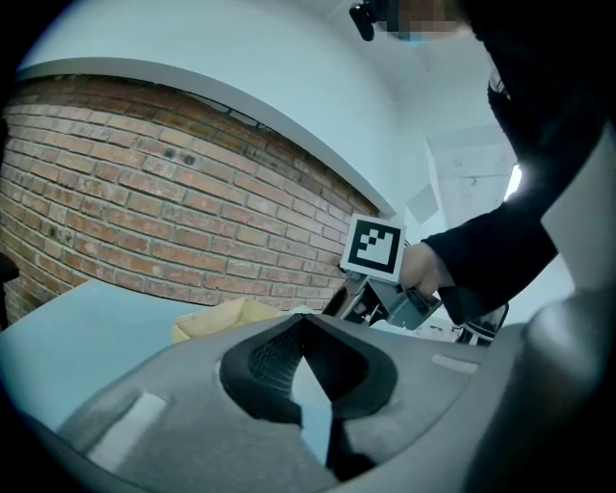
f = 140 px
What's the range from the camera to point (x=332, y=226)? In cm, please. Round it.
72
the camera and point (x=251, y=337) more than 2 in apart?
Yes.
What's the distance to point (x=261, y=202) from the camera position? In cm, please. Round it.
51
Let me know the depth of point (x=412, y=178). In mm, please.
788
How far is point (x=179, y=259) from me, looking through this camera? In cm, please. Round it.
36
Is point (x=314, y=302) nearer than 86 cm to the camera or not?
Yes.
